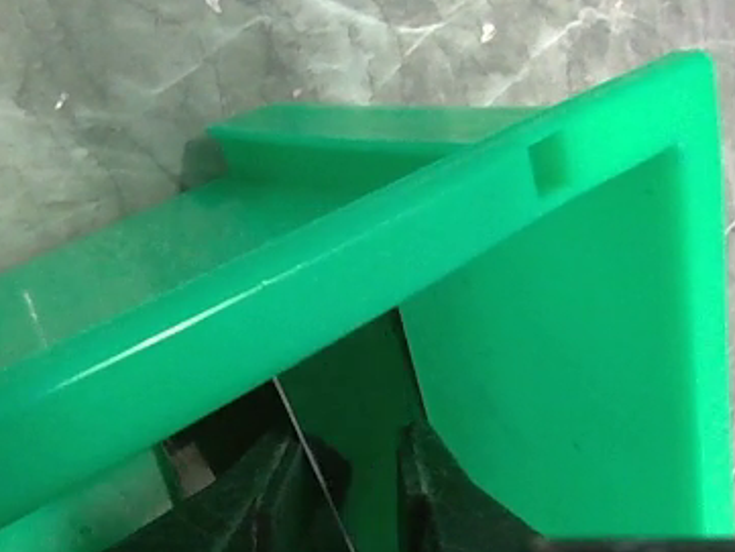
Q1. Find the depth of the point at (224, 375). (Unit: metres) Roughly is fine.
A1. That's 0.07 metres.

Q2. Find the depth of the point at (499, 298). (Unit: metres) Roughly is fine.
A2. That's 0.15 metres.

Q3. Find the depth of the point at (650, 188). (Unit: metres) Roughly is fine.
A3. That's 0.11 metres.

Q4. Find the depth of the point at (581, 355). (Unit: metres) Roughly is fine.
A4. That's 0.14 metres.

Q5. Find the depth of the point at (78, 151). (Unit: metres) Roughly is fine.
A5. That's 0.14 metres.

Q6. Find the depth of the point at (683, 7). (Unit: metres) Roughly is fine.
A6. That's 0.23 metres.

